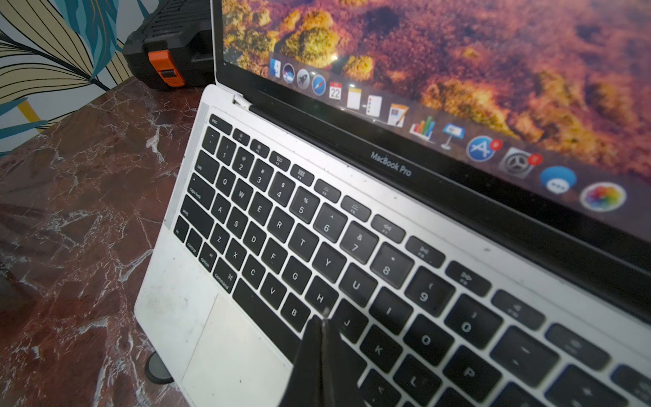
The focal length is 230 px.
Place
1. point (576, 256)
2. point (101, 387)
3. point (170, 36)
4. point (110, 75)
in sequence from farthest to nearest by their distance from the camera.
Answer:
point (110, 75) > point (170, 36) > point (101, 387) > point (576, 256)

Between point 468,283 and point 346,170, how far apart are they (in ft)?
0.244

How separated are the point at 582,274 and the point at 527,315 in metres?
0.023

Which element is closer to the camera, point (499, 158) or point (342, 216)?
point (499, 158)

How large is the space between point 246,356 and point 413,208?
0.141 metres

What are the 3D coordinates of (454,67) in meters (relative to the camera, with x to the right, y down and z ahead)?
(0.052, -0.048, 0.089)

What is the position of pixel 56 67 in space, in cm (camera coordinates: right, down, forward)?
(-50.4, -23.6, 43.6)

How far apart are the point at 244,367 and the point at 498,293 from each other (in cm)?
15.5

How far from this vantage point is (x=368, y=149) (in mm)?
119

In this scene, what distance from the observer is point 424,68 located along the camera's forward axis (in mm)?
95

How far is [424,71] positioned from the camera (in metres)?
0.095

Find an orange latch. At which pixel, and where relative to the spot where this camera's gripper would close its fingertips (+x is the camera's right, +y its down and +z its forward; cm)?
(165, 66), offset (-26.0, -25.9, 28.9)

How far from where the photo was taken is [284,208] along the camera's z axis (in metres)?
0.145

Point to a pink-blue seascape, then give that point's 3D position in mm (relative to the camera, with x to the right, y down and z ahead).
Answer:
[458,70], at (54, -47, 88)

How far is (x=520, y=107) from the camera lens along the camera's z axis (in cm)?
8.1

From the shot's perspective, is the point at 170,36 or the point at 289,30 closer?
the point at 289,30

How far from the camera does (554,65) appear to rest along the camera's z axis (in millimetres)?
73

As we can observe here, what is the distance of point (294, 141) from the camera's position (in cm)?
14.3

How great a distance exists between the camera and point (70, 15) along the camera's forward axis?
42.0 cm
